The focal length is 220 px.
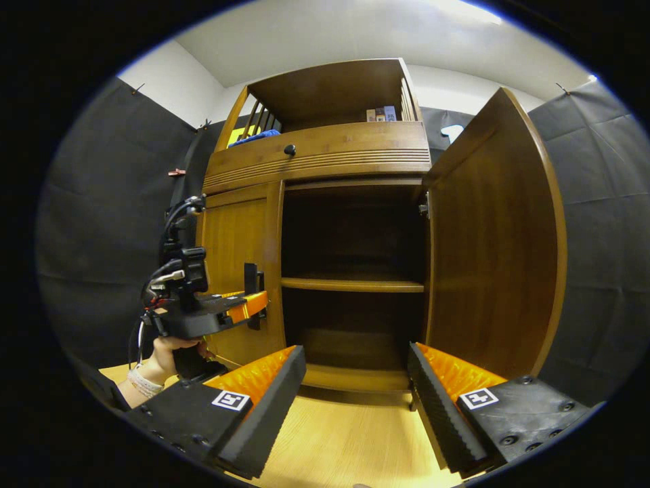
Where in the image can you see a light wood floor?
(340, 441)

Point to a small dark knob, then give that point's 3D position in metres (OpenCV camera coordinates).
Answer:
(289, 150), at (-0.082, -0.228, 0.427)

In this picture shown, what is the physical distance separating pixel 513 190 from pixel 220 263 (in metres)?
0.542

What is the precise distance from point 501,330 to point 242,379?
0.189 meters

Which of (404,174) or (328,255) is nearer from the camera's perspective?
(404,174)

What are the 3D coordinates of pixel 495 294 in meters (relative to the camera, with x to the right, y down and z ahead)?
(0.143, 0.049, 0.138)

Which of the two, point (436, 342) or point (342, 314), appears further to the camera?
point (342, 314)

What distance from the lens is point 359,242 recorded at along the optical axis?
2.473ft

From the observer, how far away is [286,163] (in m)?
0.445

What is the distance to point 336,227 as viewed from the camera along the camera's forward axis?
0.779 m

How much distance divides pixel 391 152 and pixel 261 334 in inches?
20.23

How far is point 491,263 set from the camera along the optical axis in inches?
5.82

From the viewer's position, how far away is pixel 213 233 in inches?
19.14

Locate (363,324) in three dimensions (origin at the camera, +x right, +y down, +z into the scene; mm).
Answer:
(135, 337, 743)

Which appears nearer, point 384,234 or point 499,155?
point 499,155

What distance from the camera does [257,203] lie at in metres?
0.456

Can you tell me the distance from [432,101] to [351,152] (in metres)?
1.171

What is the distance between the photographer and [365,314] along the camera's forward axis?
74.8 cm

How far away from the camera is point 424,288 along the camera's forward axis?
1.163ft
